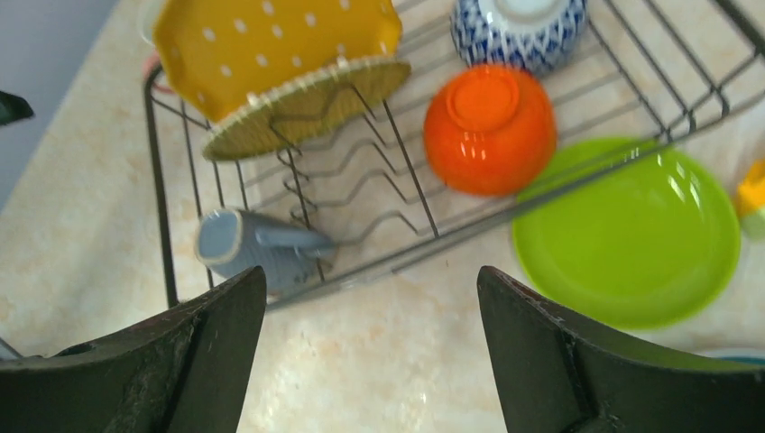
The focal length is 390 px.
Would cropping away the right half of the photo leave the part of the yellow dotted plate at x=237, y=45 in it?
Yes.
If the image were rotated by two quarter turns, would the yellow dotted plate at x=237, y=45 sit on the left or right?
Right.
